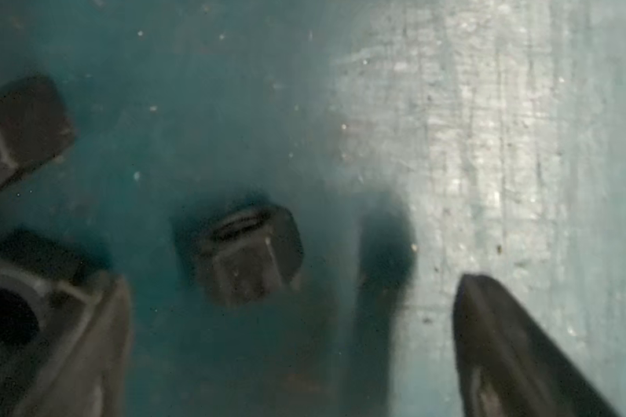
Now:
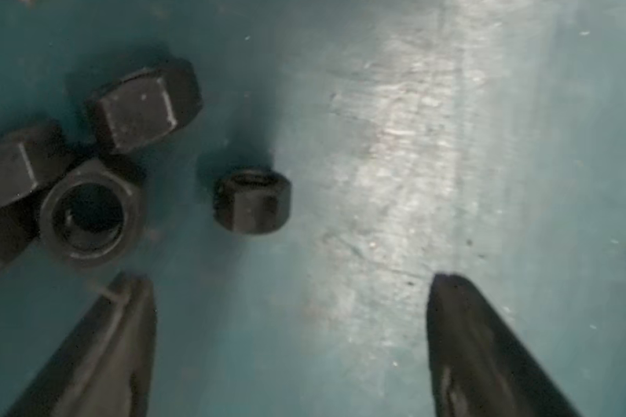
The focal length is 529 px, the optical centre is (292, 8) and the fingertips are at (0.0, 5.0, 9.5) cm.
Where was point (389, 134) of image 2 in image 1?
[358, 123]
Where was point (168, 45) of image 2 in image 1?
[37, 64]
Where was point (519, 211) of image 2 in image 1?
[561, 193]
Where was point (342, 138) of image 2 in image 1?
[295, 142]
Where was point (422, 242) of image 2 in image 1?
[432, 260]
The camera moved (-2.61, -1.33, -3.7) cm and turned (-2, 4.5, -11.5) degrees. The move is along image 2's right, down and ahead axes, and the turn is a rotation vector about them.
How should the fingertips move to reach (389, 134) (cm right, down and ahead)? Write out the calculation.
Same point in image 1: (358, 123)
Lens distortion: small
Without the rotation = (358, 123) rotated by (2, -4.5, 11.5) degrees = (294, 110)
Shift in x = 294 - 389 = -95 px
Pixels from centre = 294 - 292 = 2 px
Depth = (focal length * move right - pixels from centre * move ahead) / shift = (529 * (-2.61) - 2 * (-3.7)) / (-95) = (-1380.69 - (-7.4)) / (-95) = -1373.29 / (-95) = 14.5 cm
Right of the camera: about 2.6 cm
Down from the camera: about 3.2 cm
Offset = (right, down, depth) - fingertips = (2.6, 3.2, 14.5) - (0.0, 5.0, 9.5) = (2.6, -1.8, 5.0) cm
Between the fingers? no
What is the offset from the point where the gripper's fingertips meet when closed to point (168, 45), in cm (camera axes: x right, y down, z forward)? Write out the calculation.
Same point in image 1: (37, 64)
Lens distortion: small
Without the rotation = (37, 64) rotated by (2, -4.5, 11.5) degrees = (-20, -11)
Shift in x = -20 - 168 = -188 px
Pixels from centre = -20 - 292 = -312 px
Depth = (focal length * move right - pixels from centre * move ahead) / shift = (529 * (-2.61) - (-312) * (-3.7)) / (-188) = (-1380.69 - 1154.4) / (-188) = -2535.09 / (-188) = 13.5 cm
Right of the camera = (x - centre x) * depth / focal length = (168 - 292) * 13.5 / 529 = -3.2 cm
Down from the camera = (y - centre y) * depth / focal length = (45 - 8) * 13.5 / 529 = 0.9 cm
Offset = (right, down, depth) - fingertips = (-3.2, 0.9, 13.5) - (0.0, 5.0, 9.5) = (-3.2, -4.1, 4.0) cm
Between the fingers? no
